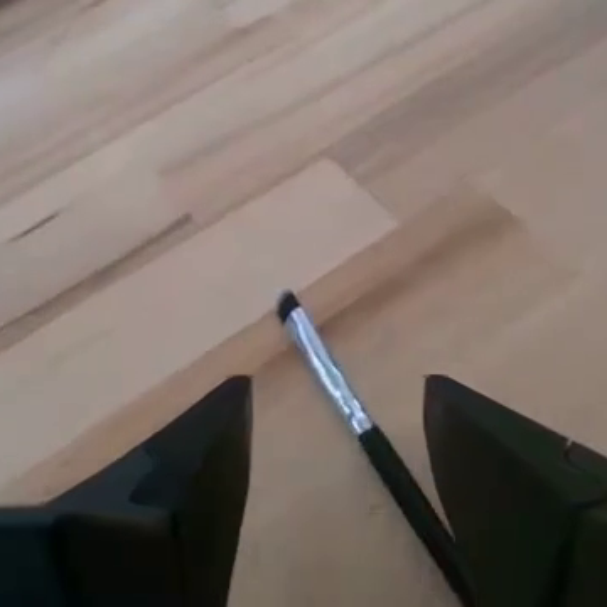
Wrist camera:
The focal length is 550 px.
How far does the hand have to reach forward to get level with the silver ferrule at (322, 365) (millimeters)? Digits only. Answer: 37
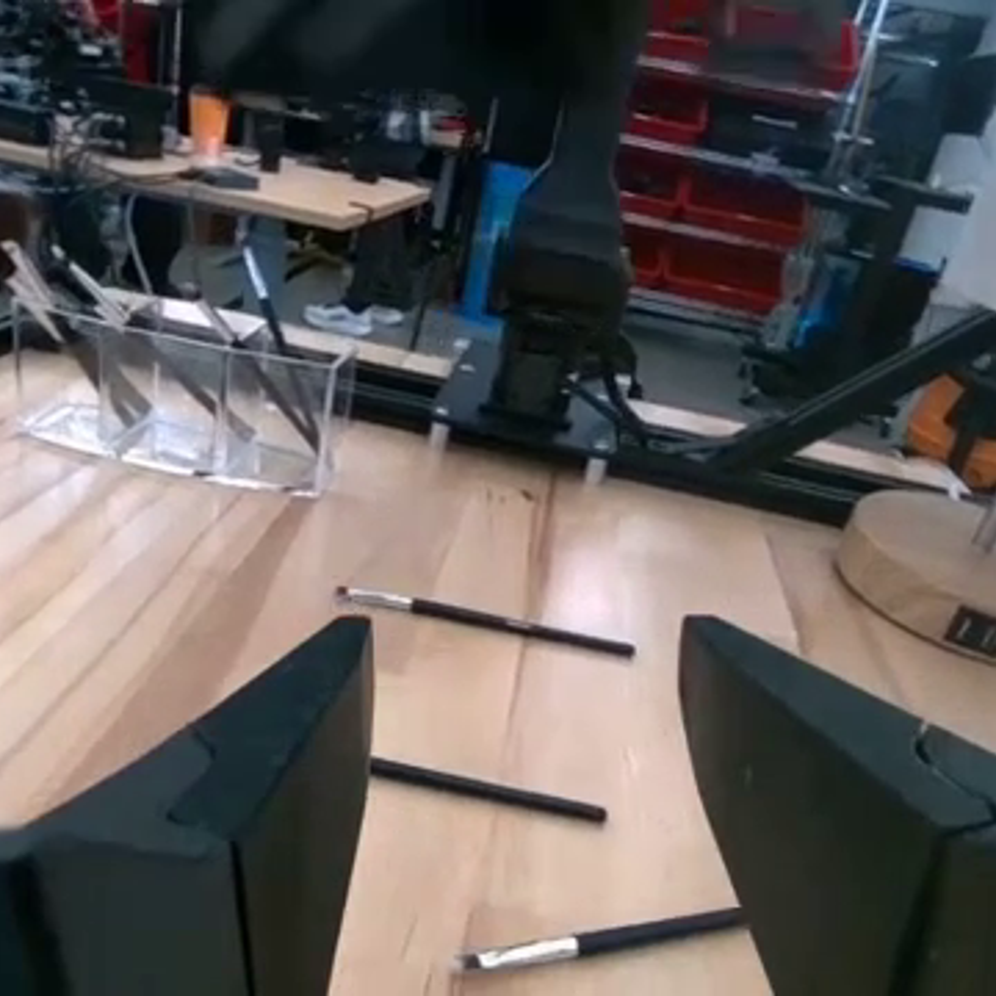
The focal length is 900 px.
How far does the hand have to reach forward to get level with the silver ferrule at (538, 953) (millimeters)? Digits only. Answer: 103
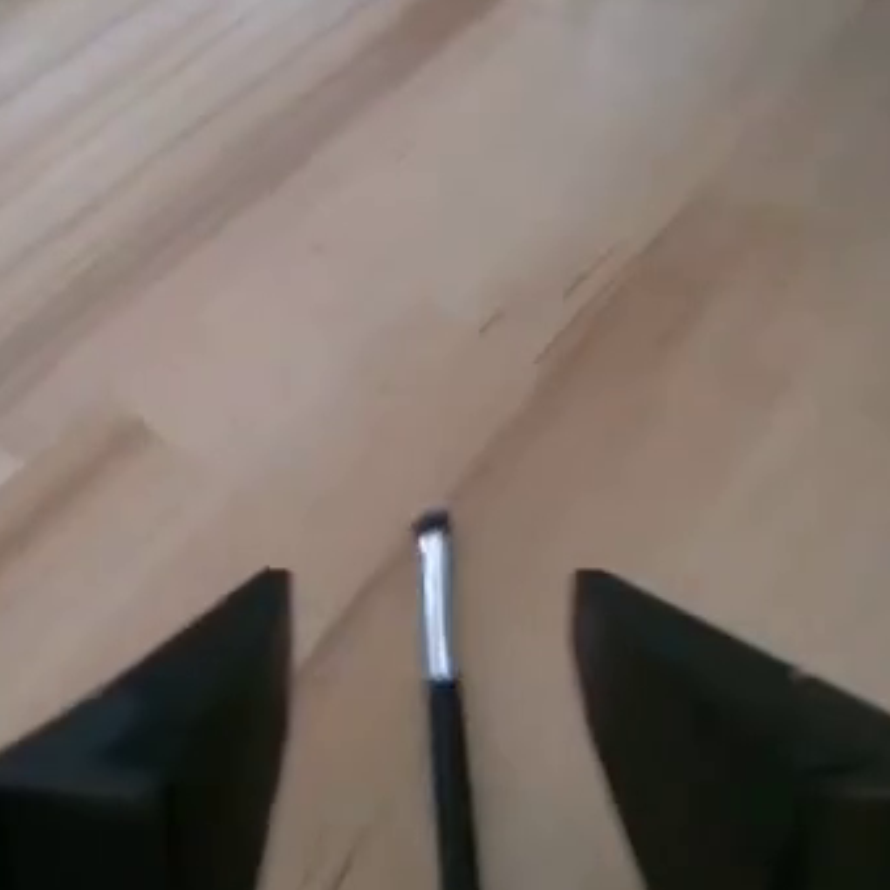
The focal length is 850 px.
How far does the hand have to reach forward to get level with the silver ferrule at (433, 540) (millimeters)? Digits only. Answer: 62
